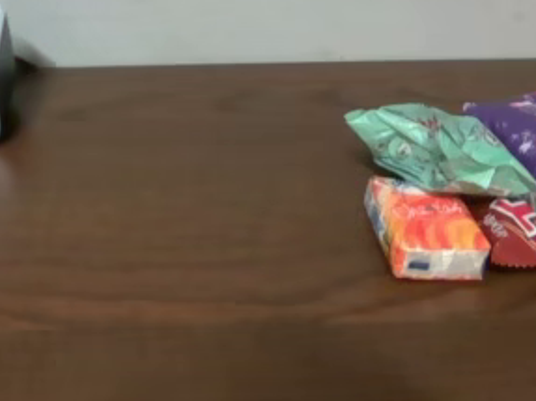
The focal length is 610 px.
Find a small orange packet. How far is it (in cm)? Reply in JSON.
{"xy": [432, 239], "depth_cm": 33.6}
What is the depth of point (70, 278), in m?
0.352
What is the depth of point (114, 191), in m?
0.427
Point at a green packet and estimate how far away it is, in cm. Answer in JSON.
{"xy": [436, 148], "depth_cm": 37.2}
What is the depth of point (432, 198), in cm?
36.2
